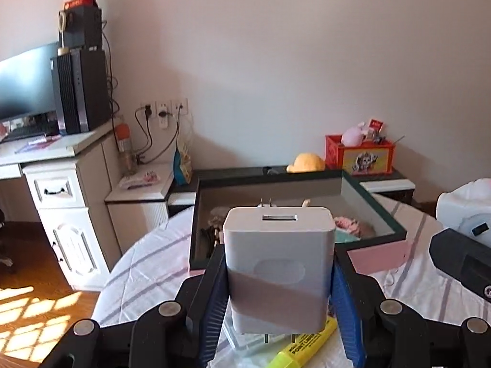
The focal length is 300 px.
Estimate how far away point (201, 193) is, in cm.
52.1
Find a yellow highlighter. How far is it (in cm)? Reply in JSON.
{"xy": [295, 356], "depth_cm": 24.2}
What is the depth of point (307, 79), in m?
1.486
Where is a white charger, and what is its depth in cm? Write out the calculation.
Position in the image: (279, 250)
Edges: (228, 270), (331, 270)
Span in pixels = 331 - 228 = 103 px
Real span ≈ 3.7 cm
Depth = focal length * real span / span in pixels = 300 * 3.7 / 103 = 10.8 cm
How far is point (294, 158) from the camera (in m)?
1.632
